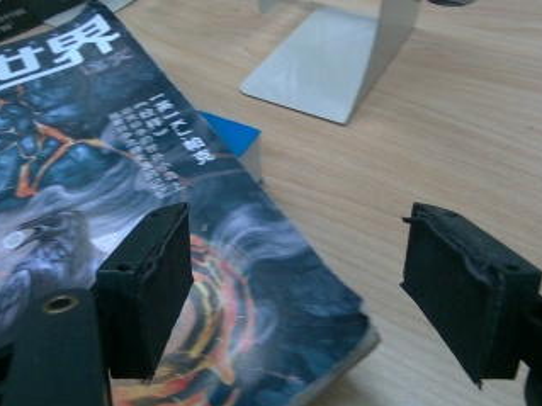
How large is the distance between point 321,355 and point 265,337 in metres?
0.02

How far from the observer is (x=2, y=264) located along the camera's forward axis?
0.13 m

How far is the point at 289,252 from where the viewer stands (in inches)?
5.10

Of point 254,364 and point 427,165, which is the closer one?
point 254,364

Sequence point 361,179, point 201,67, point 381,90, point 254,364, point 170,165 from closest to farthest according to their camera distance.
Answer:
point 254,364 < point 170,165 < point 361,179 < point 381,90 < point 201,67

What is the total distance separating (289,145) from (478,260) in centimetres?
16.7

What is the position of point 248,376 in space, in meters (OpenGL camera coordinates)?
(-0.006, -0.050, -0.107)

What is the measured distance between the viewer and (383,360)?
15.0 cm

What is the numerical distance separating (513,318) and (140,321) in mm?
66

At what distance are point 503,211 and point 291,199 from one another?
0.355 feet

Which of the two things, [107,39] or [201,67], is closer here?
[107,39]

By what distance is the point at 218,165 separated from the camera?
15.3cm

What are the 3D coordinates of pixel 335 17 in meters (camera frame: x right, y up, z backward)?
(0.055, 0.158, -0.313)

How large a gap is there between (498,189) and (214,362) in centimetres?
17.1

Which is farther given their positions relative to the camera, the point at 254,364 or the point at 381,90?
the point at 381,90

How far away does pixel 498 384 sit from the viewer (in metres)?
0.14

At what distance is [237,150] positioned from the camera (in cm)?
17.2

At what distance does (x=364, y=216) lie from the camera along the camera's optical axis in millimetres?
192

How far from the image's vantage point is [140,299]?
0.07 metres

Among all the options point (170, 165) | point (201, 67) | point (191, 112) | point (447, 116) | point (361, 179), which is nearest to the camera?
point (170, 165)

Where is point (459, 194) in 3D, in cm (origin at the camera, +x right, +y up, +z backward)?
(10.0, 0.5, -19.6)

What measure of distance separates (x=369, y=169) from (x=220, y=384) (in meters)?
0.15

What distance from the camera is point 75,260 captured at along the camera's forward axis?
127mm
